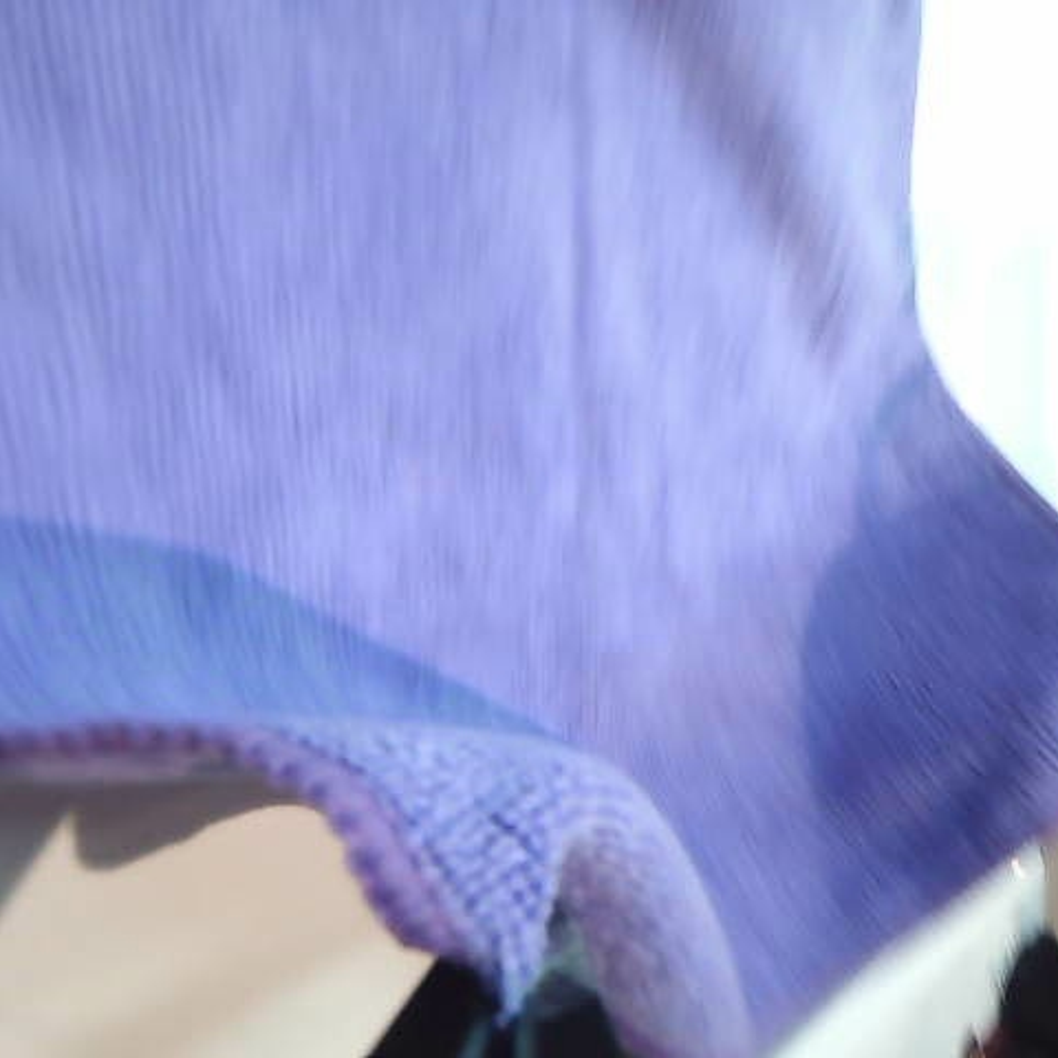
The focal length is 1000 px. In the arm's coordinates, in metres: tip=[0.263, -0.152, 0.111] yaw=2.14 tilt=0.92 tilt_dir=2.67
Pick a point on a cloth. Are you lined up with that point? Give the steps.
Cloth: at (433, 428)
Going straight down, the gripper lands at: (149, 751)
Gap right in the picture ≈ 0.052 m
Gap up in the picture ≈ 0.048 m
Picture right, in the arm's axes = (cos(yaw), sin(yaw)) = (cos(2.14), sin(2.14)) = (-0.539, 0.842)
Picture up, in the arm's axes = (-sin(yaw), cos(yaw)) = (-0.842, -0.539)
Move = gap right × picture right + gap up × picture up = 0.052 × (-0.539, 0.842) + 0.048 × (-0.842, -0.539) = (-0.068, 0.018) m
Target = tip + move = (0.263, -0.152) + (-0.068, 0.018) = (0.195, -0.134) m
Distance to move = √((-0.068)² + 0.018²) = 0.070 m
Lined up (within 0.02 m)? 0.070 ≥ 0.02, so no
